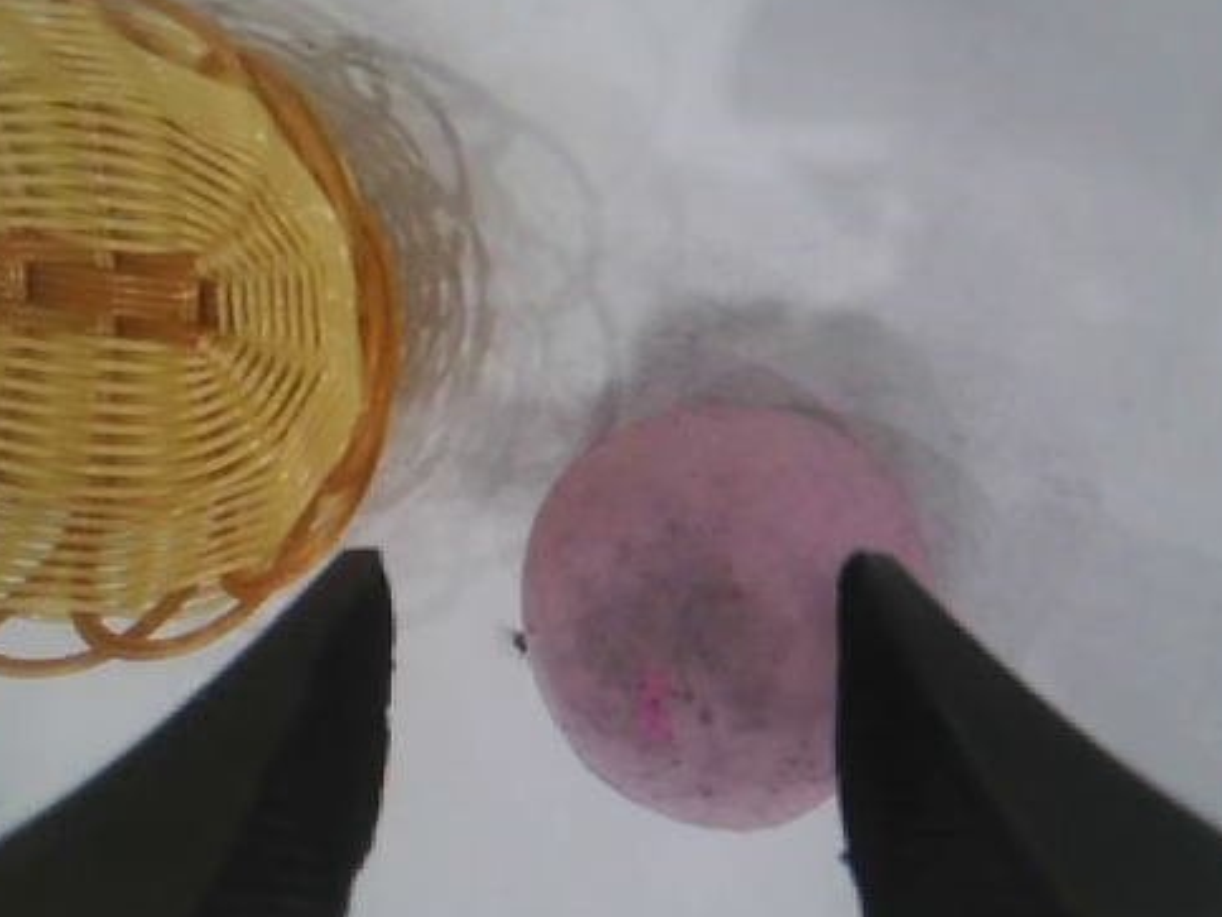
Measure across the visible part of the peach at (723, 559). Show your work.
Physical span ≈ 6.2 cm
Endpoints: (625, 794), (788, 407)
Apparent span = √((788 − 625)² + (794 − 407)²) = 420 px
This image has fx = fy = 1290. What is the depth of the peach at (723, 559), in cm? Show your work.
Depth = focal length × physical span / apparent span = 1290 × 6.2 / 420 = 19.0 cm
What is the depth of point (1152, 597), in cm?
20.5
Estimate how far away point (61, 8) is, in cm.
21.1
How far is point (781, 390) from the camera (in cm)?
21.8
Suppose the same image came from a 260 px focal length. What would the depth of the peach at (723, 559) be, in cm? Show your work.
Depth = focal length × physical span / apparent span = 260 × 6.2 / 420 = 3.8 cm
